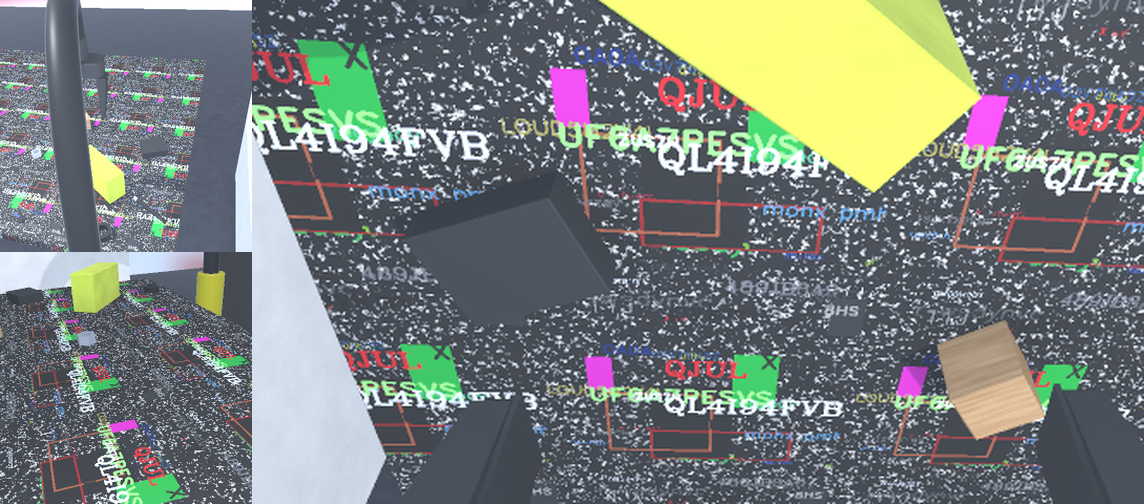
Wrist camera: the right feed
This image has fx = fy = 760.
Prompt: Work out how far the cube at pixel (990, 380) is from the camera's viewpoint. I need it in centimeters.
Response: 45.9

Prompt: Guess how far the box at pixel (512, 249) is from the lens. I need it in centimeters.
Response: 43.3

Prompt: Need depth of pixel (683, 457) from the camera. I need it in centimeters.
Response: 60.4

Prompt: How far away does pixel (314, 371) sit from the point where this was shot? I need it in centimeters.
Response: 102.8

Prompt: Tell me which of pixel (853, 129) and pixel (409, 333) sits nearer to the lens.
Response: pixel (853, 129)

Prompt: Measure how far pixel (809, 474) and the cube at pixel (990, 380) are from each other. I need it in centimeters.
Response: 20.1

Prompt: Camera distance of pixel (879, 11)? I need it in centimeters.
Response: 25.7

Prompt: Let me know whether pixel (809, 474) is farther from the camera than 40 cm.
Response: yep

